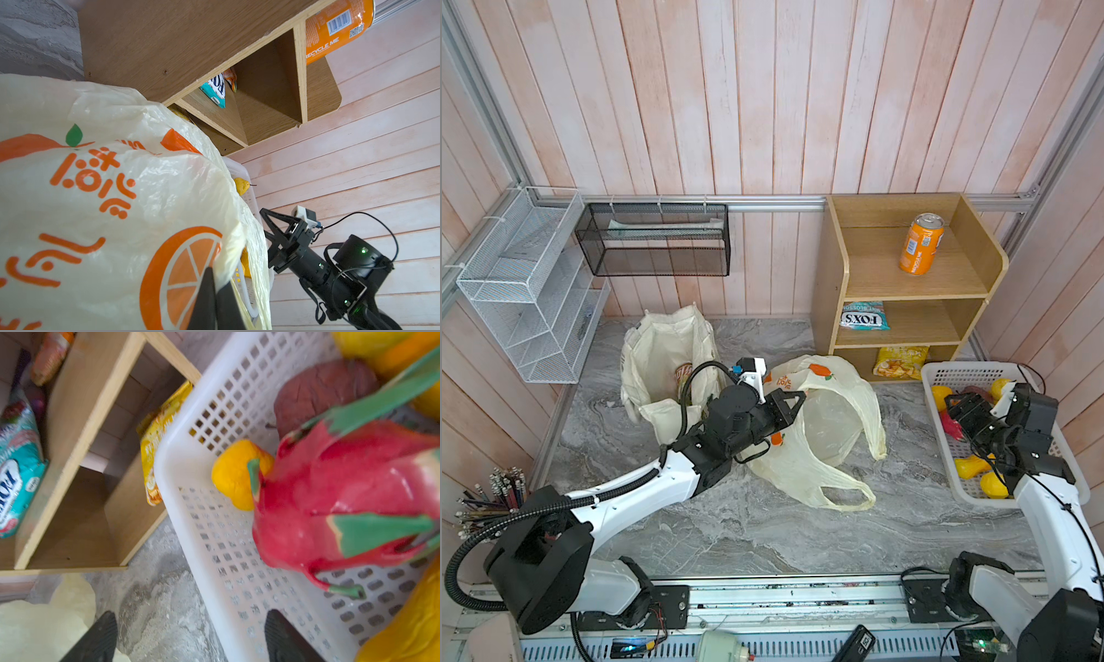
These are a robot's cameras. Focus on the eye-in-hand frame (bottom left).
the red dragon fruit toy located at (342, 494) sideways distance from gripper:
right 8.6 cm
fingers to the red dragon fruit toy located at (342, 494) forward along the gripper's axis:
4.2 cm
